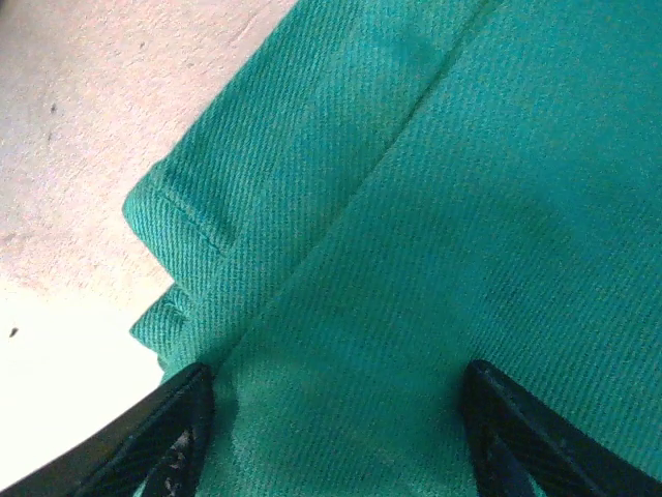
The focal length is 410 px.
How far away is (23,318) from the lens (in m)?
0.135

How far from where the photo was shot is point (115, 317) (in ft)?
0.423

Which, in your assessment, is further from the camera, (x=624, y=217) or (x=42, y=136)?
(x=42, y=136)

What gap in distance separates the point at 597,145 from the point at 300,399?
3.64 inches

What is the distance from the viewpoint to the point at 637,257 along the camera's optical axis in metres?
0.095

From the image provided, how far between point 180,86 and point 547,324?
11.7 cm

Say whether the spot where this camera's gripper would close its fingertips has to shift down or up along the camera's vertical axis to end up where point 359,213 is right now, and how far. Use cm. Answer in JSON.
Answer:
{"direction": "up", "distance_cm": 4.0}

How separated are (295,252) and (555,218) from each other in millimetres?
63

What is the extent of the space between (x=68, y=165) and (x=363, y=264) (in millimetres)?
99

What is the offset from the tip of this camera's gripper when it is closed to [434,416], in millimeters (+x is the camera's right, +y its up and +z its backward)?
(23, -8, 0)

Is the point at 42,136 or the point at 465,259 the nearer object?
the point at 465,259

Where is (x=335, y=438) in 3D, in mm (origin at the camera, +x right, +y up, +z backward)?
(1, -44, -92)

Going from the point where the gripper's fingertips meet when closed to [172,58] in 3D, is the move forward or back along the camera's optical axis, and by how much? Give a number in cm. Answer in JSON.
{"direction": "forward", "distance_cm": 2.0}

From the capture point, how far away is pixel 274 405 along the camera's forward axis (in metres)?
0.093

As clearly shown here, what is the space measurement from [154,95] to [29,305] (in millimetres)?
82

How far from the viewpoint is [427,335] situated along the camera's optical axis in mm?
95

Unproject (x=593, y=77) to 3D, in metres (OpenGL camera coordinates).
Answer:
(0.063, 0.041, -0.096)

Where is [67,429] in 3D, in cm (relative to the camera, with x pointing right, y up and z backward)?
(-9.0, -6.3, -13.7)

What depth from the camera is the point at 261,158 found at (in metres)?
0.102

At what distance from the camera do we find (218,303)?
98mm

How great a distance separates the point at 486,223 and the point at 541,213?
0.014 meters

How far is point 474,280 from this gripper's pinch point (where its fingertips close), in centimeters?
4.1

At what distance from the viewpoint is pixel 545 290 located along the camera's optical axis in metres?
0.097

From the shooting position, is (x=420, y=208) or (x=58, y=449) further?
(x=58, y=449)

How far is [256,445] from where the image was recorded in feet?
0.302
